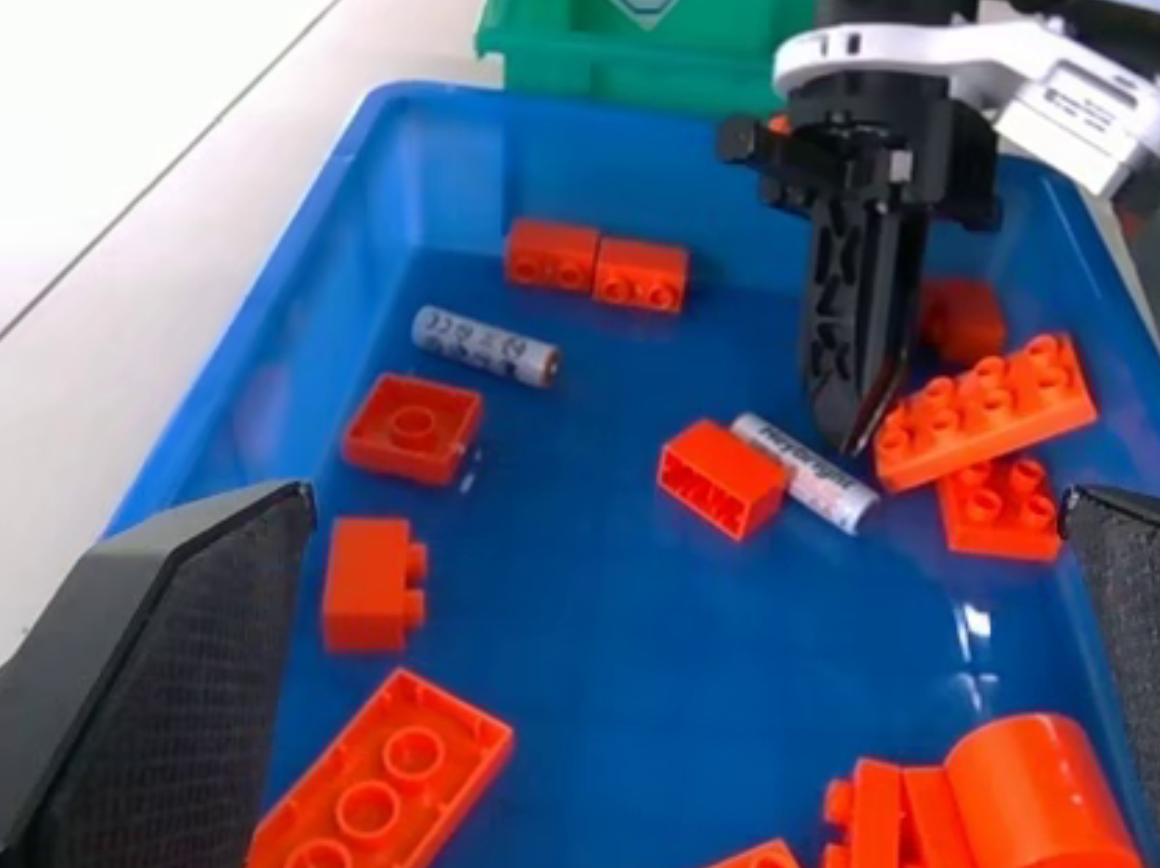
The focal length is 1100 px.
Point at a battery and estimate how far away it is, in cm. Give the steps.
Location: (822, 485)
Endpoints: (733, 428), (863, 514)
Apparent size = √((863 - 733)² + (514 - 428)²) = 156 px
Physical size ≈ 4.4 cm
Distance = focal length · physical size / apparent size = 1100 · 4.4 / 156 = 31.0 cm
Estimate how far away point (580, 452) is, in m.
0.32
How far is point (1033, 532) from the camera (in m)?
0.29
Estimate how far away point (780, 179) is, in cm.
30.8
